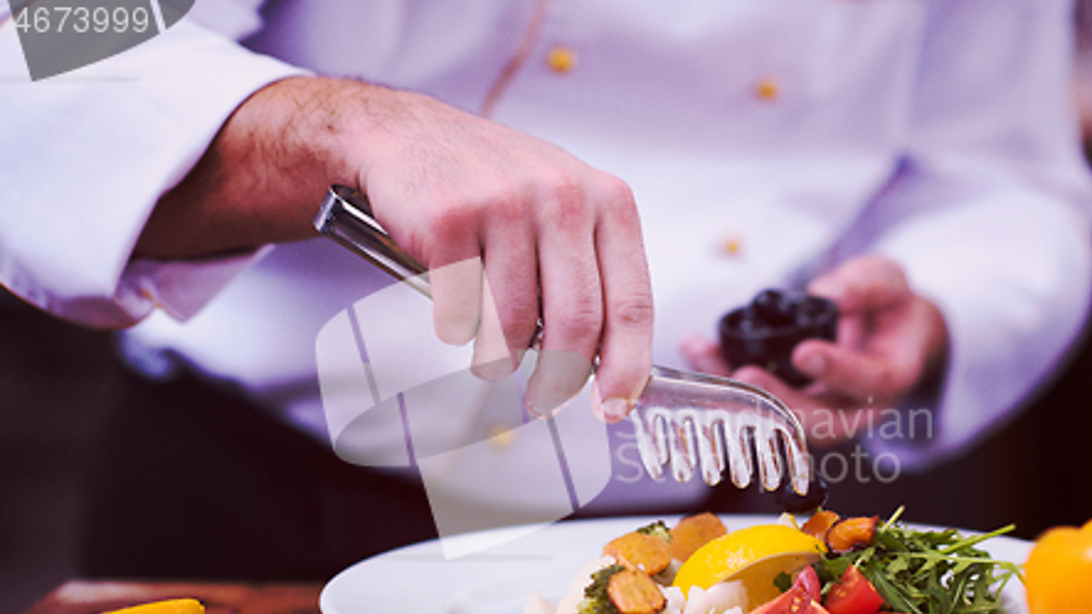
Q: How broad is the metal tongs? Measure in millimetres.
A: approx. 36 millimetres
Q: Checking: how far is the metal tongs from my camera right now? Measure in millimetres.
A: approx. 662 millimetres
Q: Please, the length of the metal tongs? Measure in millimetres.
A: approx. 236 millimetres
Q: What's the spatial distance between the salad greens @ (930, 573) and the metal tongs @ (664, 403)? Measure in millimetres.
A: approx. 136 millimetres
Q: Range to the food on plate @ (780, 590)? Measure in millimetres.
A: approx. 666 millimetres
